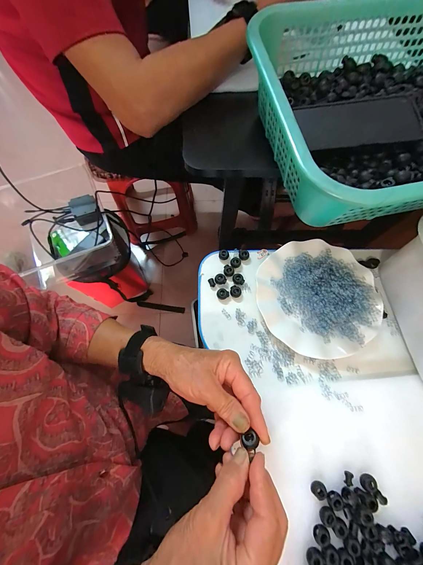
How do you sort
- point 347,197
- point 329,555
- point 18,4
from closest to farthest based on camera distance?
point 347,197 → point 329,555 → point 18,4

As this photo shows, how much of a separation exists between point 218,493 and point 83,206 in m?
0.82

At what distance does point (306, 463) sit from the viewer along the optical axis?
11.37 inches

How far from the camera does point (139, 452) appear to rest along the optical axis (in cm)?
38.6

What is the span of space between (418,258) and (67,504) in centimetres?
51.4

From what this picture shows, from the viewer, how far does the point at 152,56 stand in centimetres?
31.1

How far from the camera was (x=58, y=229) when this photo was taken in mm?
750

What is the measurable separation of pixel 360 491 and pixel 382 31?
0.61 m

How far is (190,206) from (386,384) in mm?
880

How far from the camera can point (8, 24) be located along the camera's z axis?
40.1 cm

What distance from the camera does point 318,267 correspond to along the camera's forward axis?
1.190 ft

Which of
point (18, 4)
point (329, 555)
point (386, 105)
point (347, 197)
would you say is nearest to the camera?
point (347, 197)

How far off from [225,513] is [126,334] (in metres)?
0.21

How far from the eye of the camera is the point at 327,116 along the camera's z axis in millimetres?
301

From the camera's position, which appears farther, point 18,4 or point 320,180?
point 18,4

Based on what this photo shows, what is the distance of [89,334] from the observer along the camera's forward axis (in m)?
0.31

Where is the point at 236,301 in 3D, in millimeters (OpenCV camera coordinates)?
(40, 31, 369)

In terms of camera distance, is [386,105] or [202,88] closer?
[386,105]

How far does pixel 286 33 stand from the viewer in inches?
11.65

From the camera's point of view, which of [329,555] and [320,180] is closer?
[320,180]

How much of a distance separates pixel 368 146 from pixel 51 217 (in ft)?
2.80

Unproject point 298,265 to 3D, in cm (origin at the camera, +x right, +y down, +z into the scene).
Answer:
(14.2, -2.7, 37.3)

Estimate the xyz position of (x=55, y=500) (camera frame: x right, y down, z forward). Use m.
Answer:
(-0.159, 0.222, 0.233)
